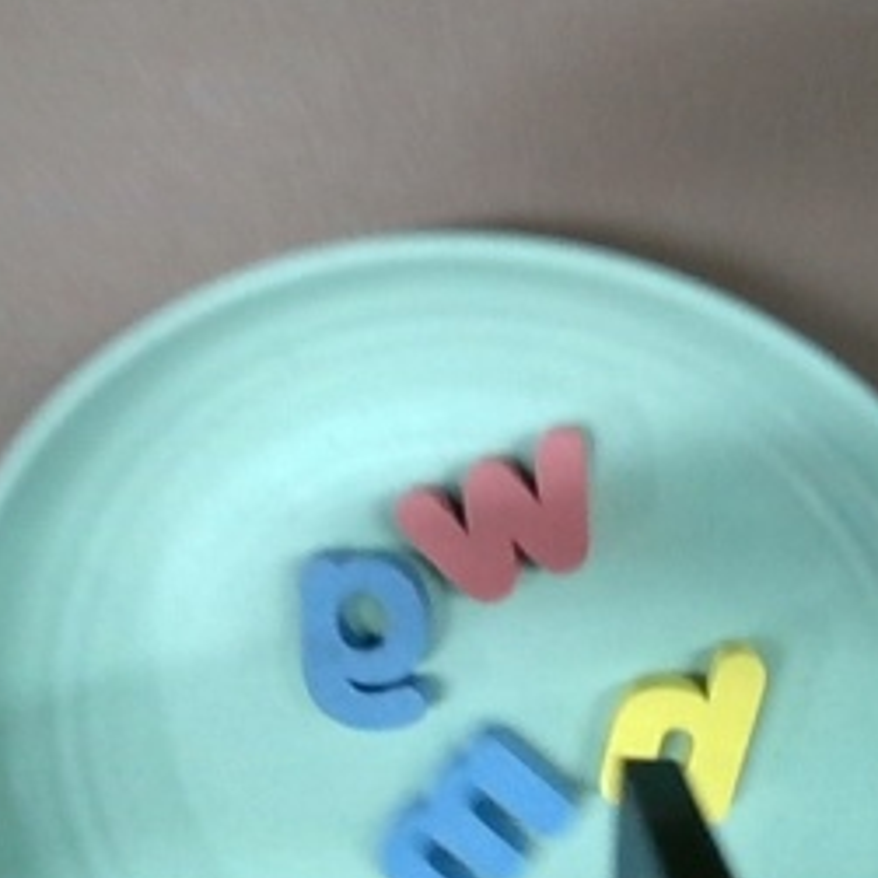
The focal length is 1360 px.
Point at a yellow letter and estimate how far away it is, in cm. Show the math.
Location: (718, 715)
Opposite edges: (620, 706), (747, 744)
Apparent span = √((747 - 620)² + (744 - 706)²) = 133 px
Real span ≈ 2.3 cm
Distance from the camera = focal length · real span / apparent span = 1360 · 2.3 / 133 = 23.5 cm
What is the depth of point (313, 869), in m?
0.265
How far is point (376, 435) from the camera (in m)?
0.247
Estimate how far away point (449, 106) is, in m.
0.242
